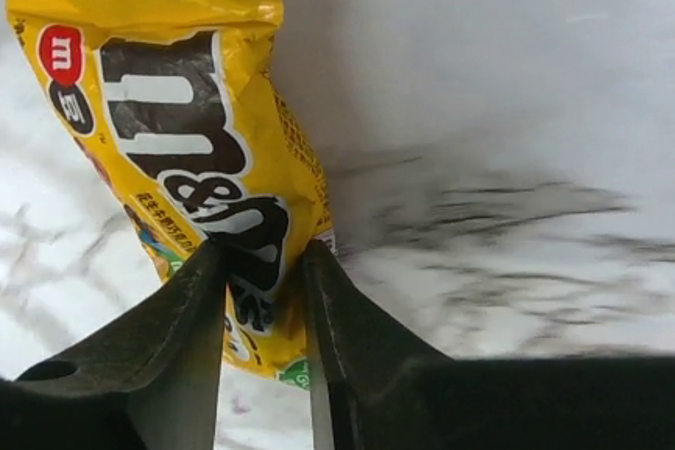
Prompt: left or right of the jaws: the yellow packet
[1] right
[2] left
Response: [2] left

